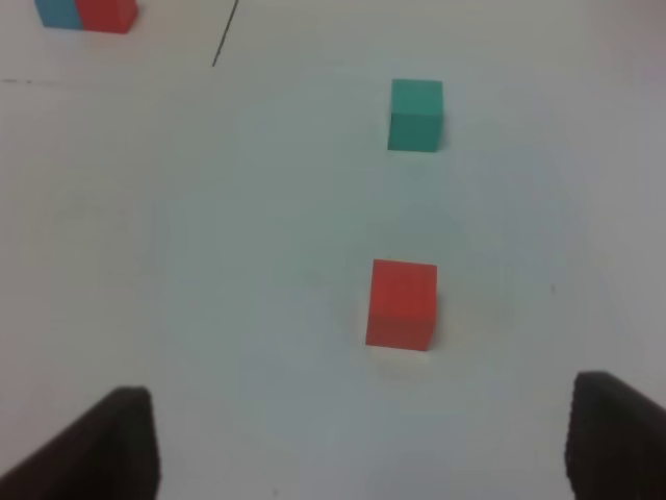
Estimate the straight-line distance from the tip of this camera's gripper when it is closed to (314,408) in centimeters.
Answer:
26.7

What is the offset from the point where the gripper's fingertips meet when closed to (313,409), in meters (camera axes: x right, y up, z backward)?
(-0.015, -0.065, -0.258)

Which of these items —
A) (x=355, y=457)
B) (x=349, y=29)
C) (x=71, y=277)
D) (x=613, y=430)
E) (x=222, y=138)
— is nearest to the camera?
(x=613, y=430)

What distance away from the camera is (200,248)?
0.453 metres

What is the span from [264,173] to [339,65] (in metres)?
0.157

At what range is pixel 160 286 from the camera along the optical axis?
43.1 centimetres

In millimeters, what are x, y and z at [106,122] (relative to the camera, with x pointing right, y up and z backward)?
(-191, 107, -534)

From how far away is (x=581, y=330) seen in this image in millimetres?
420

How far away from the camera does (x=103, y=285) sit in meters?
0.431

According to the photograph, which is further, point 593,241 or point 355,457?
point 593,241

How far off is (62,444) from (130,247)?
1.225 ft

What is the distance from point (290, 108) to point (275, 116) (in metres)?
0.016

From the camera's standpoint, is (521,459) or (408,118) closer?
(521,459)

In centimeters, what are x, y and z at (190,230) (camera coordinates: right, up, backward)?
(-10.5, 1.5, -46.3)

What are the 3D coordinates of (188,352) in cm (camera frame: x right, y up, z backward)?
(-9.2, -6.4, -40.0)

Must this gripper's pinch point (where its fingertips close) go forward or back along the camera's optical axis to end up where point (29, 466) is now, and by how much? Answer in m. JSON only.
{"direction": "back", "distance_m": 0.031}

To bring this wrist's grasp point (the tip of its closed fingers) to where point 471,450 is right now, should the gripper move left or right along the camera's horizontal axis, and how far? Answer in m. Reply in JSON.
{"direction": "right", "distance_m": 0.076}

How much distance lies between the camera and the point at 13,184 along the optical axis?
48.6cm

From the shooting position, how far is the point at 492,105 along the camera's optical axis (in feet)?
1.852

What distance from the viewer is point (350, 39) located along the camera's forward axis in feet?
2.039

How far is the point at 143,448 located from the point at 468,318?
335 millimetres

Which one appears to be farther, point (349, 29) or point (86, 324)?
point (349, 29)

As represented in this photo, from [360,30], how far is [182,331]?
369mm

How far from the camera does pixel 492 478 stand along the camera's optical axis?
1.171ft

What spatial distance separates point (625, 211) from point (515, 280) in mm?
117

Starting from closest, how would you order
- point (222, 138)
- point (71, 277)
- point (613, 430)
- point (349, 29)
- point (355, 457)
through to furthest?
point (613, 430)
point (355, 457)
point (71, 277)
point (222, 138)
point (349, 29)

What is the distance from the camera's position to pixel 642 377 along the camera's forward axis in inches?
15.73
